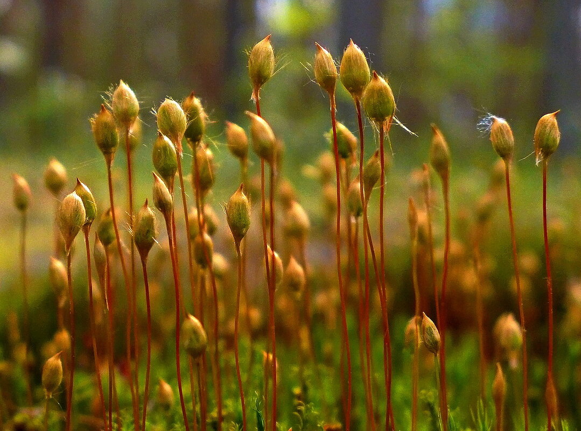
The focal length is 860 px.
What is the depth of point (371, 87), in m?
0.064
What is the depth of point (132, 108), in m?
0.067
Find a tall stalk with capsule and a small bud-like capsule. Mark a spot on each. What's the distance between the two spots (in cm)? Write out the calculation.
Tall stalk with capsule: pixel (22, 209), depth ≈ 8.2 cm
Small bud-like capsule: pixel (261, 64), depth ≈ 6.6 cm
Difference across the image ≈ 2.6 cm
Depth difference = 8.2 - 6.6 = 1.6 cm
Distance = √(difference across the image² + depth difference²) = √(2.6² + 1.6²) = 3.1 cm
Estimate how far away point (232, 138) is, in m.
0.073
